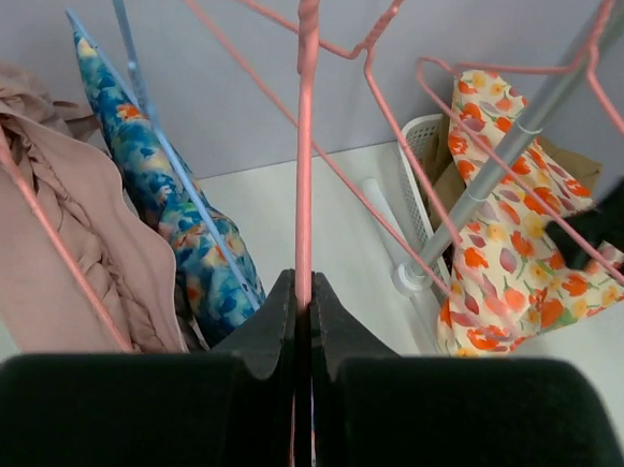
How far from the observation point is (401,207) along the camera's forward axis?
71.3 cm

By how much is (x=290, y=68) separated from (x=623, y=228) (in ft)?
1.387

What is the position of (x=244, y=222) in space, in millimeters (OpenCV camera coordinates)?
(-110, -17, 679)

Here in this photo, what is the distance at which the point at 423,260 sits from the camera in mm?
583

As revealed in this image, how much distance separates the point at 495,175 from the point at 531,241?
0.163 meters

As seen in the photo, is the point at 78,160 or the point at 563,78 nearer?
the point at 78,160

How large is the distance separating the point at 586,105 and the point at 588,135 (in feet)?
0.180

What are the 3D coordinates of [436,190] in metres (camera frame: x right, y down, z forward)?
(0.185, -0.064, 0.621)

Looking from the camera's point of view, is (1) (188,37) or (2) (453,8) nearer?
(1) (188,37)

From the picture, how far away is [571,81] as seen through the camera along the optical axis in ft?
0.955

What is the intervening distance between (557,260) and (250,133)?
462 mm

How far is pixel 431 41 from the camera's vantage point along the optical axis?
59.7cm

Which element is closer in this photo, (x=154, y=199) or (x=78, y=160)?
(x=78, y=160)

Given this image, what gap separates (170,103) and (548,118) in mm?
443

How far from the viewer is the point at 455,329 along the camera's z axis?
1.717 ft

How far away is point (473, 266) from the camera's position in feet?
1.675

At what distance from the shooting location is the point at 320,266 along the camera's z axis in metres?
0.656

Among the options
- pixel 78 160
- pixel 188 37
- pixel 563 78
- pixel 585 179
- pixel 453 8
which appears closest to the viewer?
pixel 78 160

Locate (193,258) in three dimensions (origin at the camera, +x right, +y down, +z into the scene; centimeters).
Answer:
(-8.0, 1.7, 28.5)

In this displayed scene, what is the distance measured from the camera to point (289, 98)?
60.9 centimetres

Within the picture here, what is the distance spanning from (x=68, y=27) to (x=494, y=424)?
1.710 feet

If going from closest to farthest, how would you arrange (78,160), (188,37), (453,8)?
(78,160)
(188,37)
(453,8)

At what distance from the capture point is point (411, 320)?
0.629m
